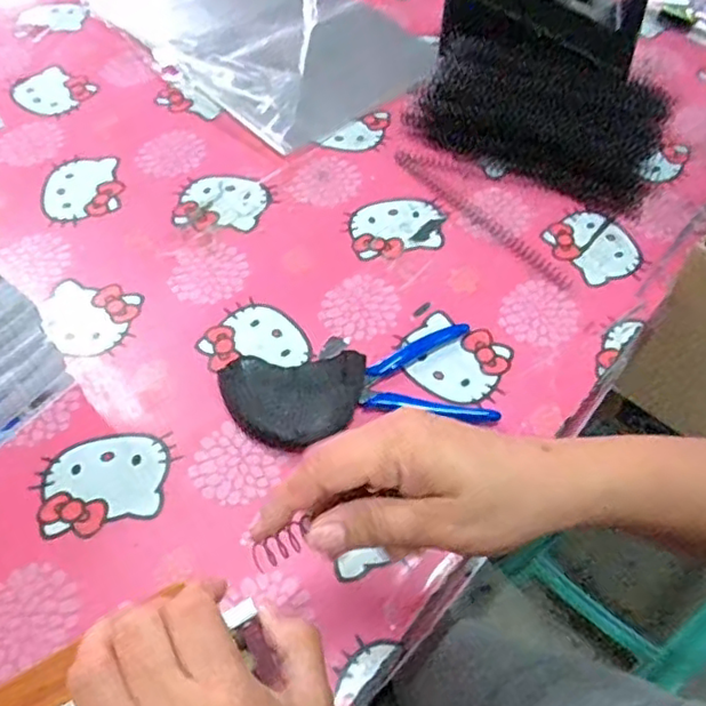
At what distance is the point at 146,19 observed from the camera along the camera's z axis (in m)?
0.80

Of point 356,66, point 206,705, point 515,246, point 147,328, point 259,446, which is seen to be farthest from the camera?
point 356,66

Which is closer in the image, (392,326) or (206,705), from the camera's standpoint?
(206,705)

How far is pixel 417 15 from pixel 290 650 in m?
0.75

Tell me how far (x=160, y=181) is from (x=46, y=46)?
26.9 cm

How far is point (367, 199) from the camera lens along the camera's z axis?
0.63 m

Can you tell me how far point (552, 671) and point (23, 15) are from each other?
0.88 meters

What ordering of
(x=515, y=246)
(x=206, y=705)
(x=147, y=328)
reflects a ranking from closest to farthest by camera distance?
1. (x=206, y=705)
2. (x=147, y=328)
3. (x=515, y=246)

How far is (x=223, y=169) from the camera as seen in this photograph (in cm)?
64.8

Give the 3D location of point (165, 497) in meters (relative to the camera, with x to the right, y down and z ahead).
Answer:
(-0.127, 0.097, 0.459)

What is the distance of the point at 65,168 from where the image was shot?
645 mm

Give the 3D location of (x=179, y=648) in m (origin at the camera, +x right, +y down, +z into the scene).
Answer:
(-0.064, 0.109, 0.252)

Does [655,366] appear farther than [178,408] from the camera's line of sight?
Yes

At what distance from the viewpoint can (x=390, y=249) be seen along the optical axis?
592 millimetres

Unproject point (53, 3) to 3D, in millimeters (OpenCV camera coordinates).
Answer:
(-354, -412, 804)

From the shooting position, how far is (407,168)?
0.65 meters

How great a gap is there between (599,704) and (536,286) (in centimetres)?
32.1

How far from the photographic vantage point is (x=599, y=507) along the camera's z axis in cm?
28.5

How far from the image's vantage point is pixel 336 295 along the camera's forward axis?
0.56 m

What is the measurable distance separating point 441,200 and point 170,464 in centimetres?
33.7

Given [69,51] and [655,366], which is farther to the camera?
[69,51]

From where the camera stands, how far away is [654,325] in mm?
575

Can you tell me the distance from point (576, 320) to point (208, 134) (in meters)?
0.40
